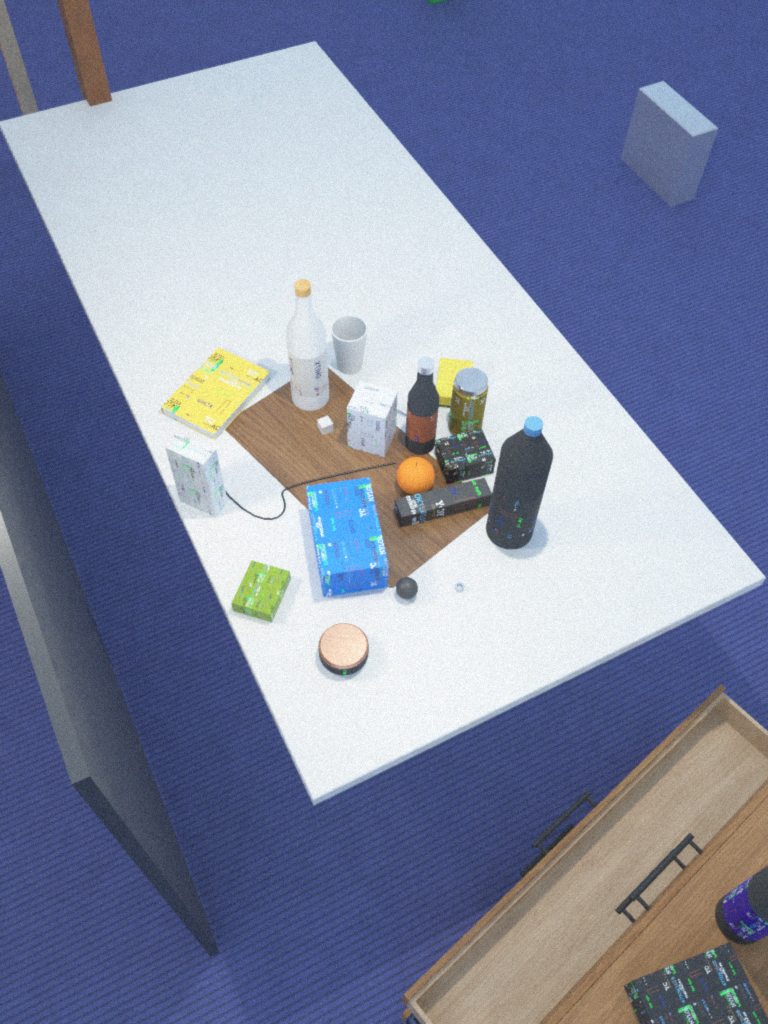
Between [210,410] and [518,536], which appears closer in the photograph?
[518,536]

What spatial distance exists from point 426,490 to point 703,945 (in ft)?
2.884

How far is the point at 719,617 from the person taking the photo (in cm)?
235.7

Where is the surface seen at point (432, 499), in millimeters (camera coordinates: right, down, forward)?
(90, -23, 1744)

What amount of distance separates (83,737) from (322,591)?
24.47 inches

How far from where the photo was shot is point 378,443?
5.947ft

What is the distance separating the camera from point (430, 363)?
167.1 centimetres

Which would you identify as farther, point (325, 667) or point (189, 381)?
point (189, 381)

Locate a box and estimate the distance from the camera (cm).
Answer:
(197, 474), 165.8 cm

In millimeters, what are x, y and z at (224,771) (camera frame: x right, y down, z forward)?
(-359, 584, 2116)

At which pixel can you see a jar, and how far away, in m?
(468, 401), 1.769 m

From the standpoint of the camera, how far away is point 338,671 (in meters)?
1.566

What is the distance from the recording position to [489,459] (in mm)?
1785

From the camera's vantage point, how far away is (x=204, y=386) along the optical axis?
6.268ft

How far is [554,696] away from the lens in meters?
2.231

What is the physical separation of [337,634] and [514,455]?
0.421 meters

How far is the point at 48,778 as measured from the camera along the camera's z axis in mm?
2100

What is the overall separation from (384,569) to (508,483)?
0.259m
